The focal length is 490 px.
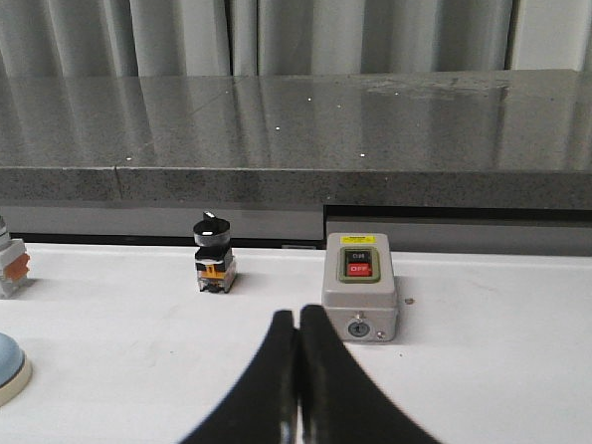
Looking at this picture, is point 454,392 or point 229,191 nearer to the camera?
point 454,392

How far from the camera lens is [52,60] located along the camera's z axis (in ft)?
3.80

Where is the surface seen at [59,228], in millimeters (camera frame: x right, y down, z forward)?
(-277, 7, 577)

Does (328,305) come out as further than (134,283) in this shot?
No

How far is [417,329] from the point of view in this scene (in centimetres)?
41.3

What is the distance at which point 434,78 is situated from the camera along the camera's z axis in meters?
0.97

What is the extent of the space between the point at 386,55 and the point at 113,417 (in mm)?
948

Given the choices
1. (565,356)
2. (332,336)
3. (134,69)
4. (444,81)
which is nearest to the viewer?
(332,336)

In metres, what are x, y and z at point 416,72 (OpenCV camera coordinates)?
(0.259, -0.322, 1.052)

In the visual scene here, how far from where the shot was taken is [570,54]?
3.244ft

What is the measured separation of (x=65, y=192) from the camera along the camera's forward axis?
0.54 meters

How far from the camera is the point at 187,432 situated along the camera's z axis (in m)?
0.33

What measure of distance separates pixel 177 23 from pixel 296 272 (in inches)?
30.79

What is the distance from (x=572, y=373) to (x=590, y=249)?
19.6 cm

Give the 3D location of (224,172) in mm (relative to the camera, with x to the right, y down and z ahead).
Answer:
(-74, -51, 507)

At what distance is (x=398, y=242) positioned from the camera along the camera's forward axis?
0.54 meters

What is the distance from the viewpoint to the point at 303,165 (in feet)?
1.68

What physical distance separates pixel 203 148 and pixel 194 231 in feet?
0.53

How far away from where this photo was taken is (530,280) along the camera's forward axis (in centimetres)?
47.4

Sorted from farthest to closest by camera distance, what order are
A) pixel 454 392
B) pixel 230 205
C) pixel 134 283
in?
pixel 230 205, pixel 134 283, pixel 454 392

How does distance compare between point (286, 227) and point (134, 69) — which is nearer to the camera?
point (286, 227)

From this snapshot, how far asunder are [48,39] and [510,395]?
3.936ft

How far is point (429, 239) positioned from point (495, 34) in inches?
26.27
